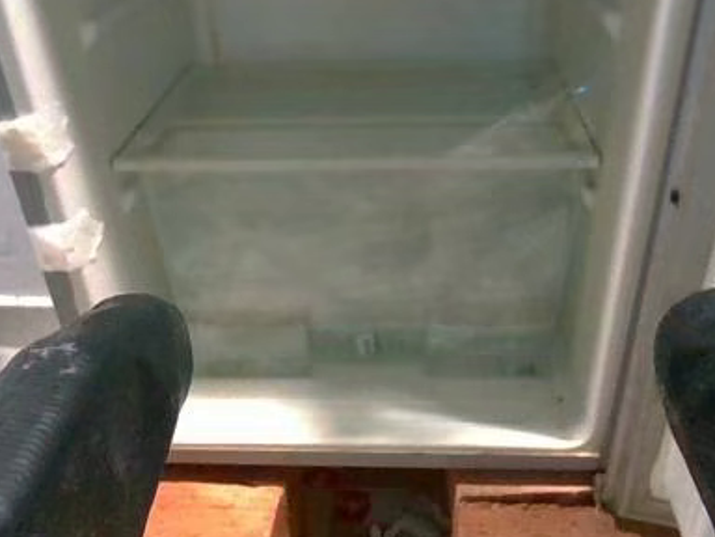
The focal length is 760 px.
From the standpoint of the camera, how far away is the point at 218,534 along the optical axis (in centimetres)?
62.7

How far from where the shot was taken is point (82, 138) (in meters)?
0.546

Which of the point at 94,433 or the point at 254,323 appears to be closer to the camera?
the point at 94,433

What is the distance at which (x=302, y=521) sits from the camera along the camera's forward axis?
76.3 centimetres

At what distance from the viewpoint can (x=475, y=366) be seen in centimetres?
69.8

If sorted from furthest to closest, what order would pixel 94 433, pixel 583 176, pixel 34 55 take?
pixel 583 176, pixel 34 55, pixel 94 433

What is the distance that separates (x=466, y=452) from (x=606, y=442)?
11.5 centimetres

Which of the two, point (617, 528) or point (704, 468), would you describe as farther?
point (617, 528)

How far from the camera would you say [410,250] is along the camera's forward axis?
638 millimetres

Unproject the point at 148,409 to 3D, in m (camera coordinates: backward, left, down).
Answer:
(-0.085, 0.023, 0.016)

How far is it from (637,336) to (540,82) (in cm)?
30.6

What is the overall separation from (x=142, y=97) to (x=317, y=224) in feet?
0.613

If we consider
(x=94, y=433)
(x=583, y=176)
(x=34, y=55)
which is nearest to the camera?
(x=94, y=433)

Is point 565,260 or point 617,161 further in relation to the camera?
point 565,260

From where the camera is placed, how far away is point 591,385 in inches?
23.51

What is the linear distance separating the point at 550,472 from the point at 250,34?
1.714 feet

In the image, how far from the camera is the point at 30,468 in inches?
2.39

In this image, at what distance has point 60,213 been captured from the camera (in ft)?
1.729

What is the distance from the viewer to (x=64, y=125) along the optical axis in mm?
518

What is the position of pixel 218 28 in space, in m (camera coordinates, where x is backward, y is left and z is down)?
(-0.789, 0.143, -0.245)

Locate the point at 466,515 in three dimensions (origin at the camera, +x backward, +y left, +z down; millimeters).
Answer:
(-632, -92, 209)

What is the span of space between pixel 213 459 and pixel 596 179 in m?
0.396

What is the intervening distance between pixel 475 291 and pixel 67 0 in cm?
38.4
